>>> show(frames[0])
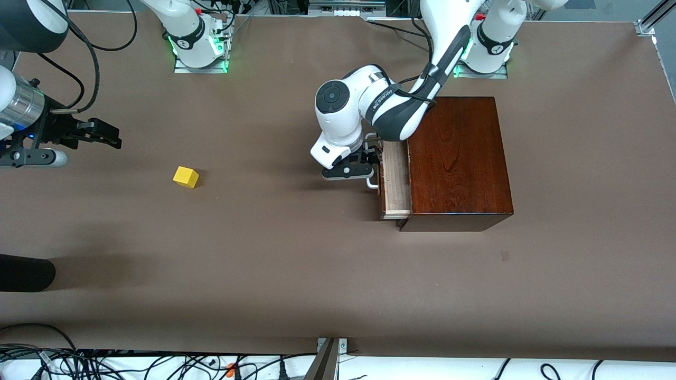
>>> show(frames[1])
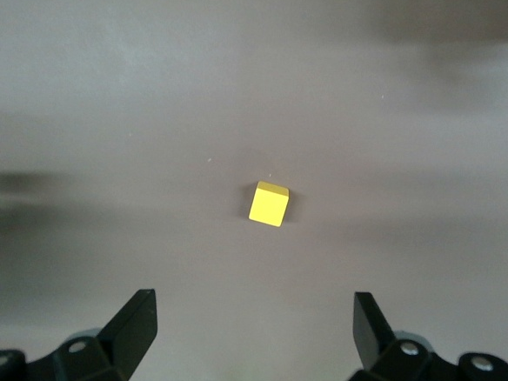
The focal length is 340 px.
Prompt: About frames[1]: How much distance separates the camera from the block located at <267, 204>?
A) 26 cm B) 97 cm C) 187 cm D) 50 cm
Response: D) 50 cm

